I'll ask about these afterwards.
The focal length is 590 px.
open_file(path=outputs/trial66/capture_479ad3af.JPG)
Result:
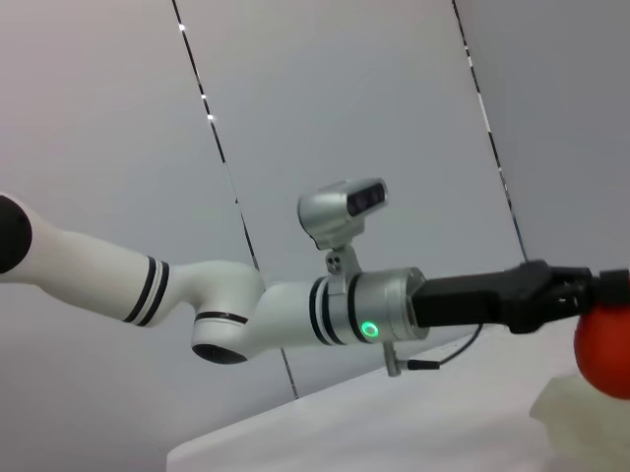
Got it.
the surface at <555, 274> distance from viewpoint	422 mm.
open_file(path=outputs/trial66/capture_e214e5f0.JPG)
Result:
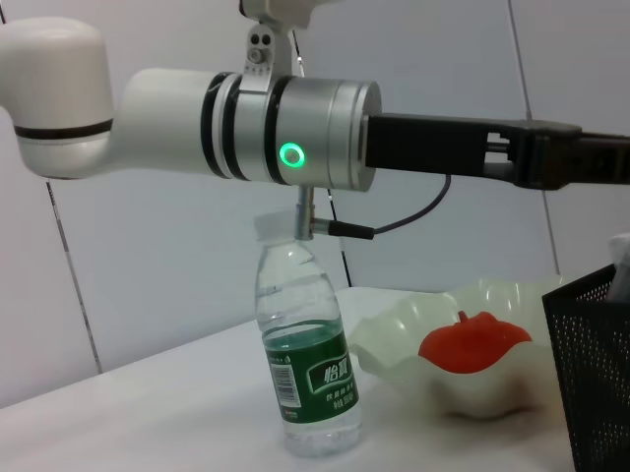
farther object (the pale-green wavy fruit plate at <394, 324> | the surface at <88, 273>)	The surface at <88, 273>.
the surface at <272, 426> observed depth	498 mm.
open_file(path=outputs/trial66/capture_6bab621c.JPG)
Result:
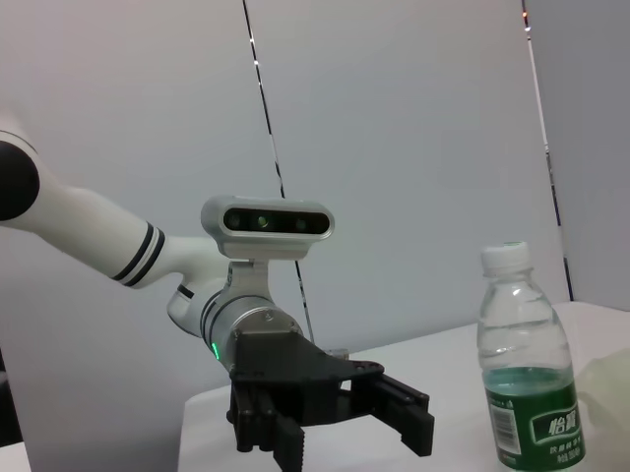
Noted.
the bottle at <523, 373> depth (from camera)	396 mm.
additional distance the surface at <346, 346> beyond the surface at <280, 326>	453 mm.
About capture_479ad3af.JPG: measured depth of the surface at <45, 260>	499 mm.
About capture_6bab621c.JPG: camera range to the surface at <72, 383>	803 mm.
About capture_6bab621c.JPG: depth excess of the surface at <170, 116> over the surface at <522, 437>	436 mm.
